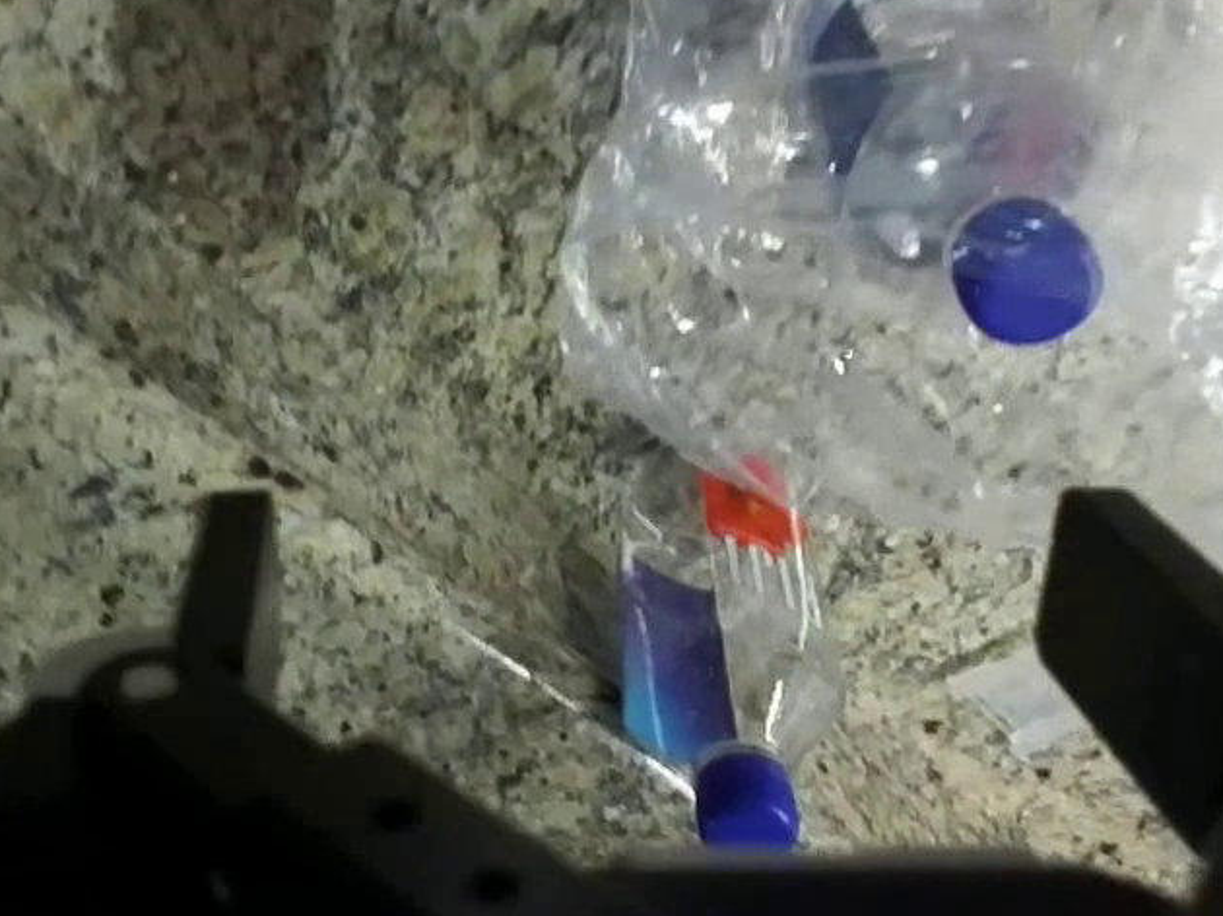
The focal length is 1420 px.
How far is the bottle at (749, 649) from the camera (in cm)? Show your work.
Physical size ~ 7.4 cm
Opposite edges: (622, 649), (831, 649)
Size in pixels = 831 - 622 = 209 px
Depth = focal length * physical size / size in pixels = 1420 * 7.4 / 209 = 50.3 cm
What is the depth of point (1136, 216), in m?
0.497
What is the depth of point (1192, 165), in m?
0.486
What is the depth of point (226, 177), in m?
0.519
